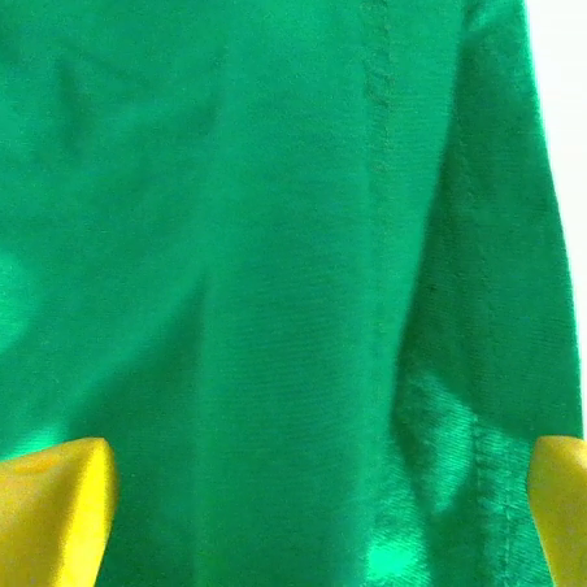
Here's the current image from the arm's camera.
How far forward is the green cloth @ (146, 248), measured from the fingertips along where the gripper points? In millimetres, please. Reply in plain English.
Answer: 41 mm.
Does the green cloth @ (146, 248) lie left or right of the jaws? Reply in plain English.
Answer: For the green cloth @ (146, 248), it's left.
